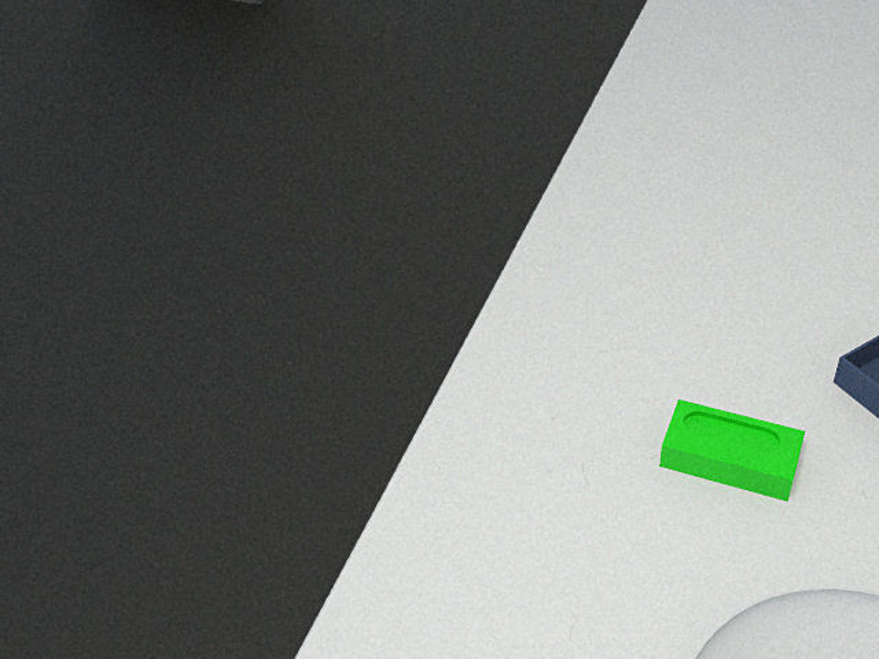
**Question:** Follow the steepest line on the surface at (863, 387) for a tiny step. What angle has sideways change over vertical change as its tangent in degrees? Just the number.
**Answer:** 0

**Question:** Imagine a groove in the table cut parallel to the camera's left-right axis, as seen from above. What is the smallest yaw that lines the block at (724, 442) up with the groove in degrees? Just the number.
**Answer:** 23

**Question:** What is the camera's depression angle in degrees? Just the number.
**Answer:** 44

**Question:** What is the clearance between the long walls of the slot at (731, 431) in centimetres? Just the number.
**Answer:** 2

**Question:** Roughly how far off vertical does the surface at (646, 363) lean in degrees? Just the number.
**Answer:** 90

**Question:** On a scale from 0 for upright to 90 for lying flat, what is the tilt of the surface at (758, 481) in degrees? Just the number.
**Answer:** 0

